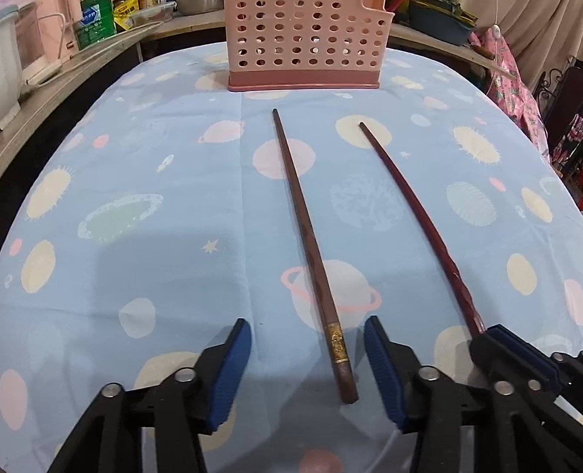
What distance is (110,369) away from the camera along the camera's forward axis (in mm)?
106

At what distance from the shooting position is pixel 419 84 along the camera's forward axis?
314 millimetres

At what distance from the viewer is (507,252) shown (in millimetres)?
152

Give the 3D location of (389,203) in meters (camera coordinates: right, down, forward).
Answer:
(0.067, -0.023, 0.173)

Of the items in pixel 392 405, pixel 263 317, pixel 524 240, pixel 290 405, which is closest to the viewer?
pixel 392 405

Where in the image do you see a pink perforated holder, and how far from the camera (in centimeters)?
(306, 32), 21.8 centimeters

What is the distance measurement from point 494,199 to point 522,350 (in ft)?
0.475

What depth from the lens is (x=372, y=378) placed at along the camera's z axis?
0.110m

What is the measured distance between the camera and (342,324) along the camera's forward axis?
12.6cm

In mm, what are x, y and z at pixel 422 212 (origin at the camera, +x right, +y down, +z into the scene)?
(89, -17, 167)

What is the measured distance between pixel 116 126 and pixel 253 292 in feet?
0.852

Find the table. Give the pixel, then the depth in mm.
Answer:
[132,231], 156 mm

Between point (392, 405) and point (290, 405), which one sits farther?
point (290, 405)

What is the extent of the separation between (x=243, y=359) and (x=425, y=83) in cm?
42.4

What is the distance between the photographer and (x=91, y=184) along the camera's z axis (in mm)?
184

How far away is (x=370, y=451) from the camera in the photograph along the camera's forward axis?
0.089 meters

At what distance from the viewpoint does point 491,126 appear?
0.875 feet

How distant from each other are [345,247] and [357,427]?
0.098 meters
